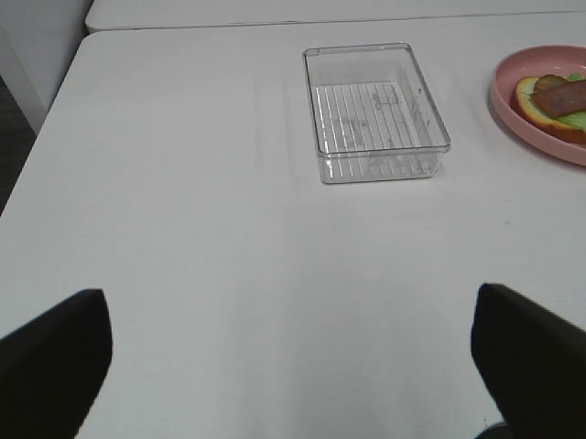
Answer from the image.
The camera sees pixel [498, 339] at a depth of 0.109 metres.
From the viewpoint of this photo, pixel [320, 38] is 0.665 metres away.
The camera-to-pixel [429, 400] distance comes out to 0.337 metres.
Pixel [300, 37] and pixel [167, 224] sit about 0.370 metres from each other.
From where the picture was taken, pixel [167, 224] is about 0.447 metres away.
